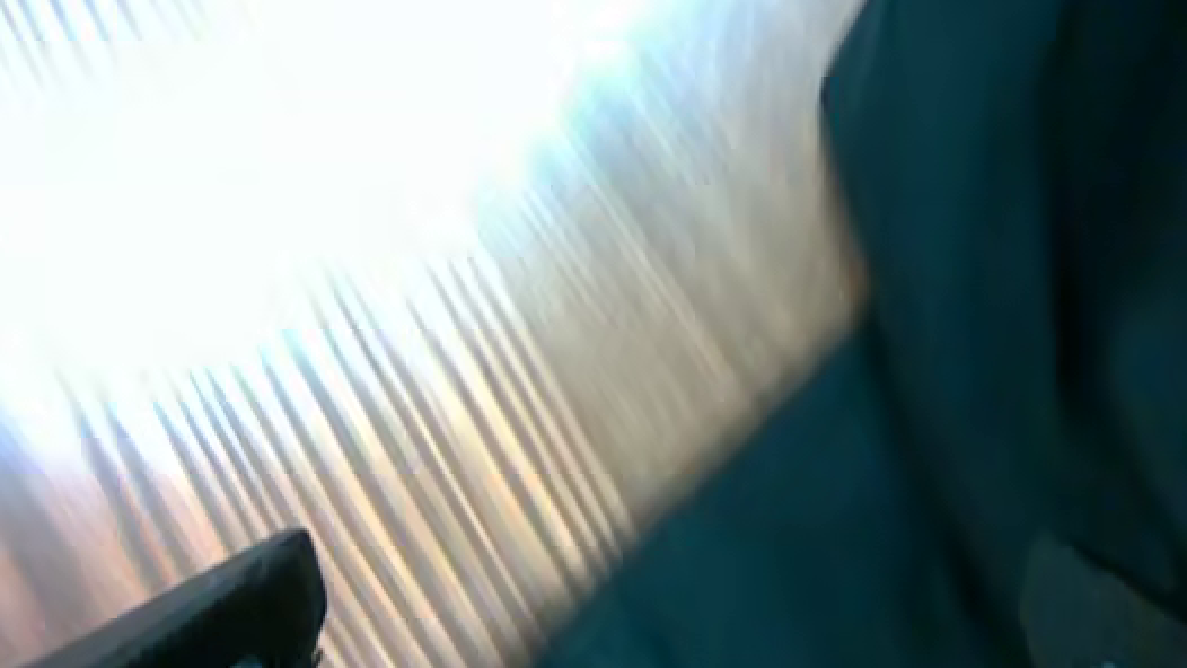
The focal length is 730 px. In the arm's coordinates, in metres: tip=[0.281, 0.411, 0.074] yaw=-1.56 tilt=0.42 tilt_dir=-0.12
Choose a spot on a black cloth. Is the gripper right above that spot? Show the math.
Black cloth: at (1118, 382)
Where the gripper would land: (669, 436)
Offset right in the image ~ 0.106 m
Offset up in the image ~ 0.014 m
Image right, in the arm's axes = (cos(yaw), sin(yaw)) = (cos(-1.56), sin(-1.56)) = (0.011, -1.000)
Image up, in the arm's axes = (-sin(yaw), cos(yaw)) = (1.000, 0.011)
Move = offset right * image right + offset up * image up = 0.106 * (0.011, -1.000) + 0.014 * (1.000, 0.011) = (0.015, -0.106) m
Target = tip + move = (0.281, 0.411) + (0.015, -0.106) = (0.296, 0.305) m
Length of the move = sqrt(0.015**2 + (-0.106)**2) = 0.107 m
Lined up (within 0.02 m)? 0.107 >= 0.02, so no
